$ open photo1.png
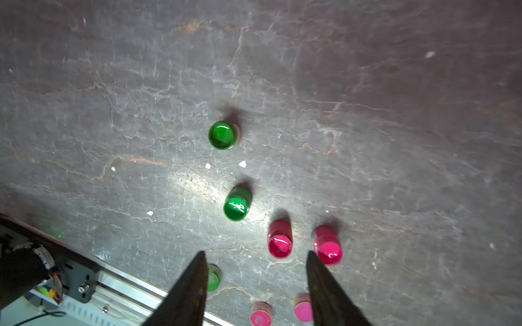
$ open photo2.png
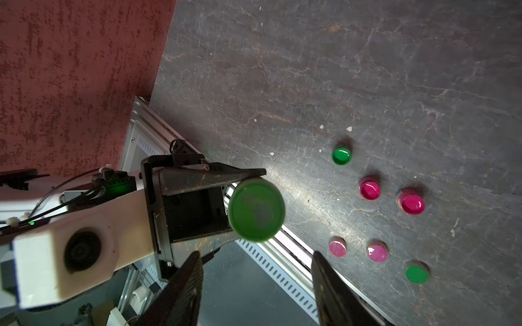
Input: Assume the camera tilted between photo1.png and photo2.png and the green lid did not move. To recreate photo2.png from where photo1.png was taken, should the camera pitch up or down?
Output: up
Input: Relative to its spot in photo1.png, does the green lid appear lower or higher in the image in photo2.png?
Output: lower
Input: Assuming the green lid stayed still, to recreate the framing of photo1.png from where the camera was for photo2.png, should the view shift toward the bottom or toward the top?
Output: toward the bottom
